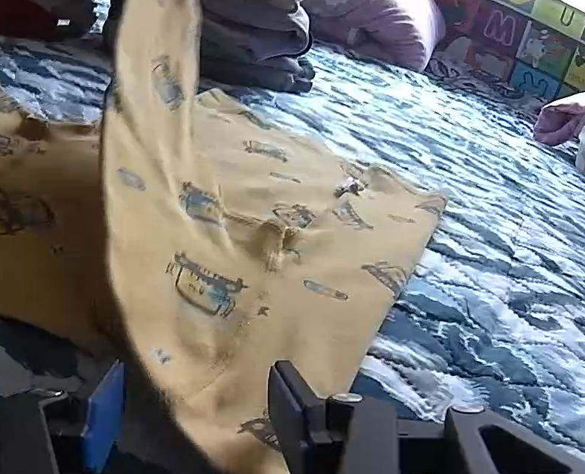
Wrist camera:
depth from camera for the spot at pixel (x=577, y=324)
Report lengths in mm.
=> It's about 336 mm away.
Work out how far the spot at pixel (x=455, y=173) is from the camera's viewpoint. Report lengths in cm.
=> Maybe 55.5 cm.
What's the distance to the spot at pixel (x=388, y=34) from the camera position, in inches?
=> That's 51.6 in.
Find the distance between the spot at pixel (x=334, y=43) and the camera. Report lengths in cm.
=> Roughly 132.7 cm from the viewpoint.
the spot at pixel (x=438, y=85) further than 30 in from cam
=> yes
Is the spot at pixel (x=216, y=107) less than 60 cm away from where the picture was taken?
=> yes
